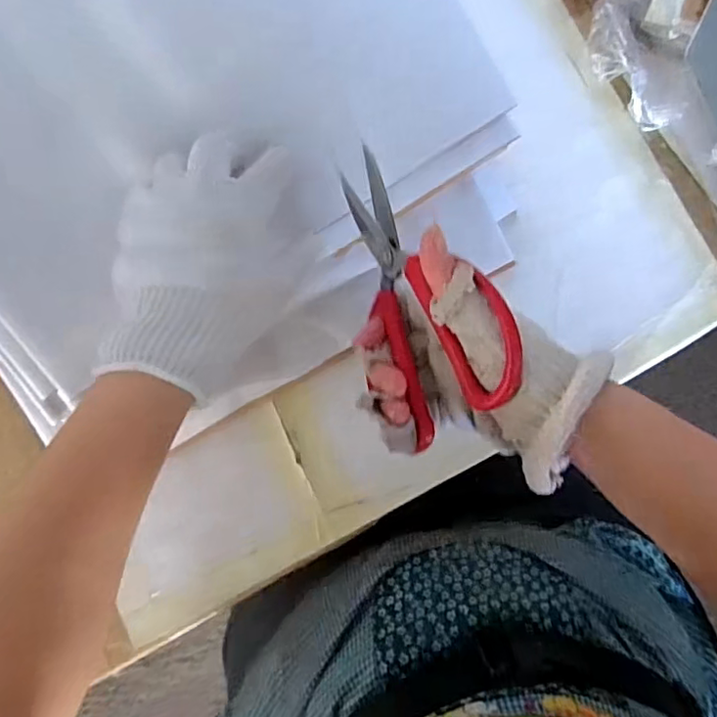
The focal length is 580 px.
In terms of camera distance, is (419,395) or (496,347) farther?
(419,395)

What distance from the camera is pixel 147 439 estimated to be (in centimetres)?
30.2

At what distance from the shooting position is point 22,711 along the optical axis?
26.5cm

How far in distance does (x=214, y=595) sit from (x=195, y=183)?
0.970ft

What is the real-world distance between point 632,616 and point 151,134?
0.445 meters

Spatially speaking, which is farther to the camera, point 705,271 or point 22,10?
point 705,271

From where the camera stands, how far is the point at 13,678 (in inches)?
10.47

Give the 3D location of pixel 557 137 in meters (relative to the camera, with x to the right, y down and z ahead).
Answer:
(0.163, -0.181, 0.442)

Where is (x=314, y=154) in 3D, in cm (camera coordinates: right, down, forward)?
(-2.8, -13.6, 37.0)

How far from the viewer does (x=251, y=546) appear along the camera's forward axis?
0.455 m

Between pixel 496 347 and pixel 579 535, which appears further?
pixel 579 535

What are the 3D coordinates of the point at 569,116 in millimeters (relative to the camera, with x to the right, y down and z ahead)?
(174, -199, 442)

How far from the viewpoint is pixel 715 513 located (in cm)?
27.9

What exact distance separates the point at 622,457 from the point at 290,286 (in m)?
0.203

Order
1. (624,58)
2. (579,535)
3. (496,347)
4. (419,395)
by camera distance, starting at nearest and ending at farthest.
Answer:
(496,347) → (419,395) → (624,58) → (579,535)

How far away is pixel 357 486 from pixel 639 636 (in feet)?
0.682

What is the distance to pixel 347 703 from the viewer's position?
37.0 centimetres

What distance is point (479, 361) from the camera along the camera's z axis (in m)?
0.281

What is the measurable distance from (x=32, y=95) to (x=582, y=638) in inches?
18.28

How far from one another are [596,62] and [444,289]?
0.966ft

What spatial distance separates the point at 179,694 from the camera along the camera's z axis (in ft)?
1.774

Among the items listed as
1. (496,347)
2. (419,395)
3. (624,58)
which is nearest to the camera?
(496,347)

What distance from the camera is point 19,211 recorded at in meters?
0.349
